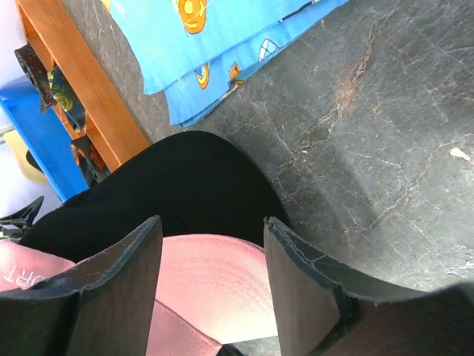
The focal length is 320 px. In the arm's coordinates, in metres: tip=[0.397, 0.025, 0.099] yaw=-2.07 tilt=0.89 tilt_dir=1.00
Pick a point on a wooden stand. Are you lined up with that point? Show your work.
Wooden stand: pixel (57, 41)
Going straight down, the gripper lands at: (328, 150)
Gap right in the picture: about -0.387 m
Gap up in the picture: about -0.047 m (measured parallel to the ground, though from here the point appears above the landing spot)
Picture right, in the arm's axes = (cos(yaw), sin(yaw)) = (cos(-2.07), sin(-2.07)) = (-0.479, -0.878)
Picture up, in the arm's axes = (-sin(yaw), cos(yaw)) = (0.878, -0.479)
Move = gap right * picture right + gap up * picture up = -0.387 * (-0.479, -0.878) + (-0.047) * (0.878, -0.479) = (0.144, 0.362) m
Target = tip + move = (0.397, 0.025) + (0.144, 0.362) = (0.541, 0.387) m
Length of the move = sqrt(0.144^2 + 0.362^2) = 0.390 m
Lined up (within 0.02 m)? 0.390 >= 0.02, so no
